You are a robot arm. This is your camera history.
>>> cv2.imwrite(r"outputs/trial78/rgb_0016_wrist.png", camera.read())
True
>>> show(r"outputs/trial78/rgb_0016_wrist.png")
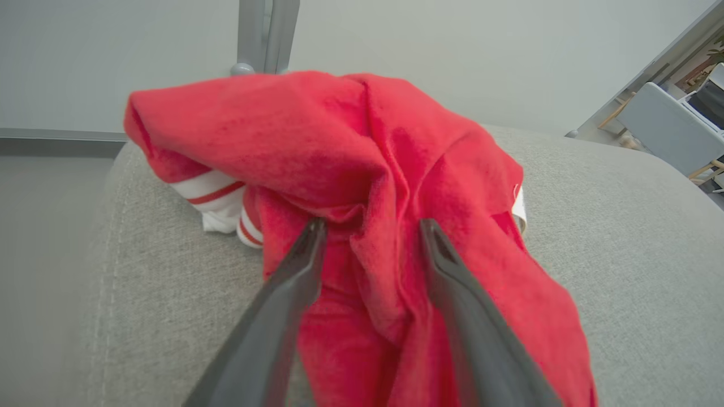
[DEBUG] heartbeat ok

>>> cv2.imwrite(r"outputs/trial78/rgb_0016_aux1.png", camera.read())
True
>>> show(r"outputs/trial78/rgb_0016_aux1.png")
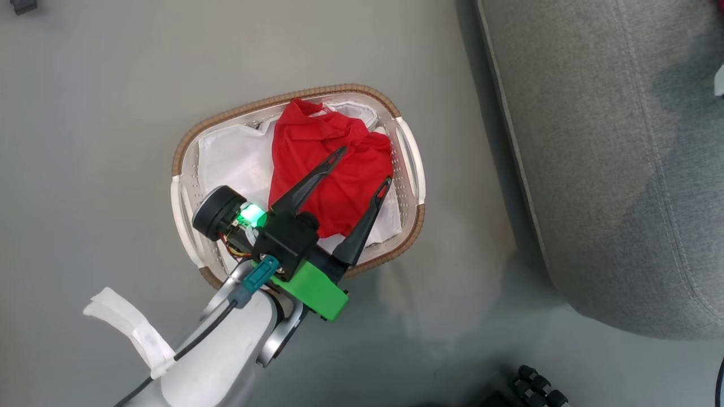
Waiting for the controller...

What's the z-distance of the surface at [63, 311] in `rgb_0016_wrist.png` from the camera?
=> 36.3 centimeters
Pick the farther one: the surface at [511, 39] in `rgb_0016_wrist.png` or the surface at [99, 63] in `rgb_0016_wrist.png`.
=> The surface at [511, 39] in `rgb_0016_wrist.png`
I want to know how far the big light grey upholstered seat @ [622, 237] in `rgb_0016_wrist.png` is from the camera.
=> 25.5 centimeters
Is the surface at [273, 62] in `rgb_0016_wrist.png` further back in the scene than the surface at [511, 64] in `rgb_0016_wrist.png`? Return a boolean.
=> False
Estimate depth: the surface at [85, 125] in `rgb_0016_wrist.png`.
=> 44.0 centimeters
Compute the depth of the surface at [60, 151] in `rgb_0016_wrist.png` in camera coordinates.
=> 47.3 centimeters
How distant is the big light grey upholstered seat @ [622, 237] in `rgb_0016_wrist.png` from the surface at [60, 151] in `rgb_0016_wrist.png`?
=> 83.5 centimeters
